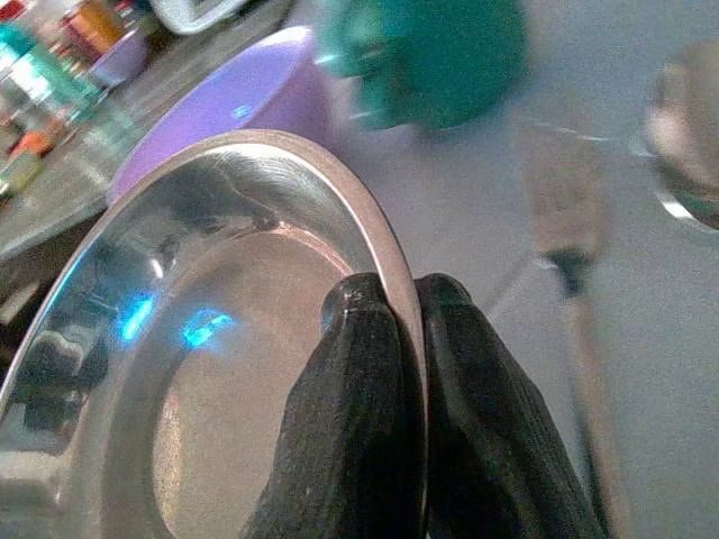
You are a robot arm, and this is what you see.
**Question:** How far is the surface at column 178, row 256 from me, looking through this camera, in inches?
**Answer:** Around 6.6 in

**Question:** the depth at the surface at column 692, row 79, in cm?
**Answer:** Around 14.7 cm

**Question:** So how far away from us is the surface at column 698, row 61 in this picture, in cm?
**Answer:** Around 15.1 cm

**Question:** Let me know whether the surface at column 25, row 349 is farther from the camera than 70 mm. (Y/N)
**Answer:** Y

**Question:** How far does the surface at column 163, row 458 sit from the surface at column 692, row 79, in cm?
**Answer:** Around 21.5 cm

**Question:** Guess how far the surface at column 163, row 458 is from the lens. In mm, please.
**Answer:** Around 154 mm

